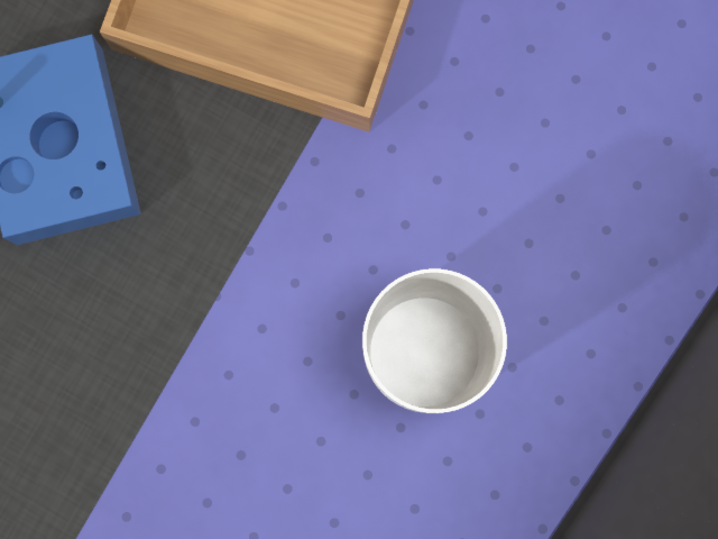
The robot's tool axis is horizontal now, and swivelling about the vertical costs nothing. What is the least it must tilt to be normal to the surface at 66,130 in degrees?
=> approx. 90 degrees
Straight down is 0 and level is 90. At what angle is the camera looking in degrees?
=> approx. 8 degrees
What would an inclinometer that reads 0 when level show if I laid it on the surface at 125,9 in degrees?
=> approx. 90 degrees
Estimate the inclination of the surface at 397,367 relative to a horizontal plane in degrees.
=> approx. 0 degrees
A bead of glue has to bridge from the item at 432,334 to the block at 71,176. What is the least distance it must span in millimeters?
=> approx. 206 mm
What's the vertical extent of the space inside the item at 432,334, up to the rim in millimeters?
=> approx. 126 mm
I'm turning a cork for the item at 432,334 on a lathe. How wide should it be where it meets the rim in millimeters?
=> approx. 93 mm
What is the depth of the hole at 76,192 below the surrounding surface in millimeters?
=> approx. 11 mm
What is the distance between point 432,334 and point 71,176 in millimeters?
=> approx. 308 mm
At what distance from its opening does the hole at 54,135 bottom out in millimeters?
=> approx. 26 mm
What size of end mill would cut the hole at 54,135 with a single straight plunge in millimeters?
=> approx. 38 mm
